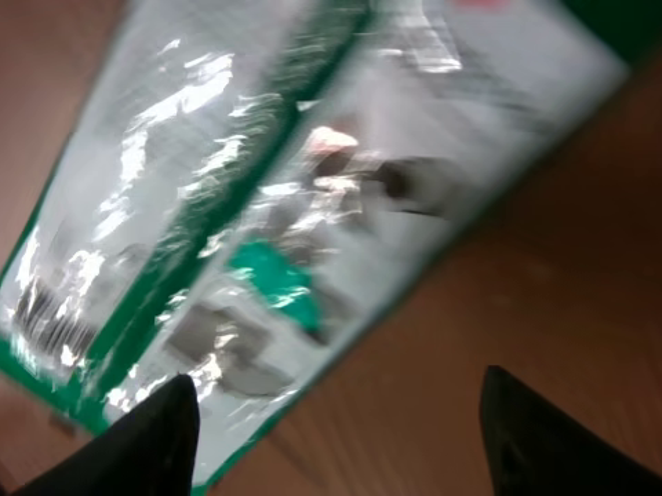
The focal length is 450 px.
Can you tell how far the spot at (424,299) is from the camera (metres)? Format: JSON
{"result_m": 0.173}

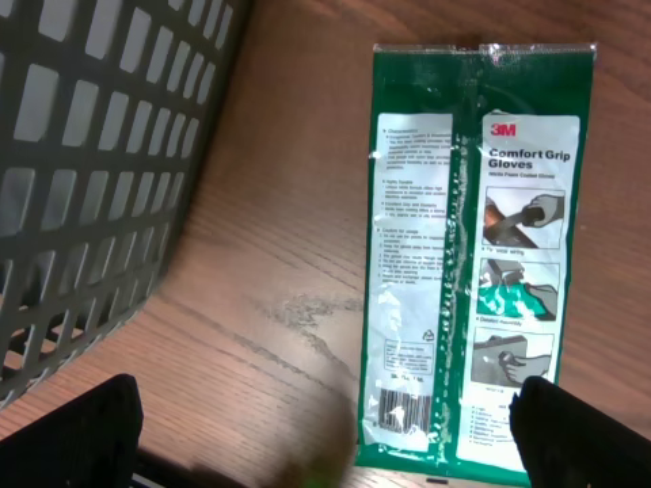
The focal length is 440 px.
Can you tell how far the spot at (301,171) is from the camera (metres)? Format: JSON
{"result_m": 0.324}

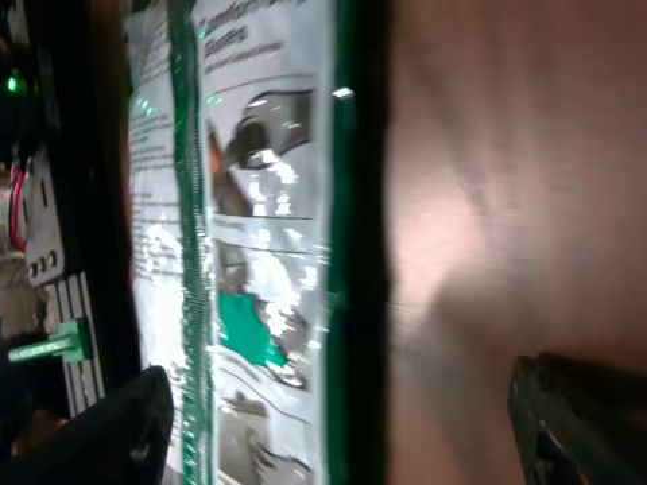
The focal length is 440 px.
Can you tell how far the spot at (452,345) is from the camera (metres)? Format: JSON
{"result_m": 0.106}

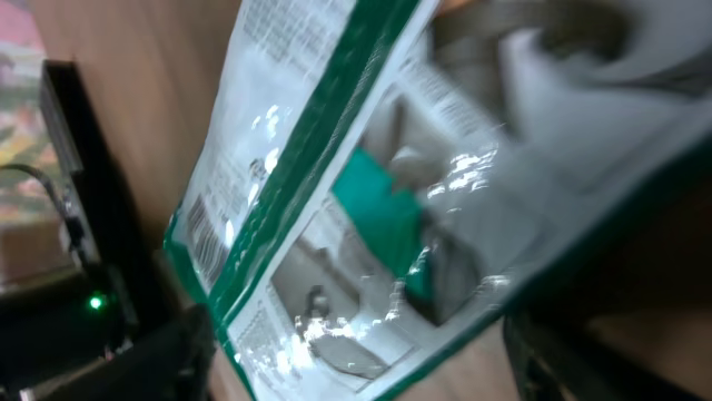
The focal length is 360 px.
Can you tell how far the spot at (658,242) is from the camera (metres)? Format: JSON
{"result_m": 0.070}

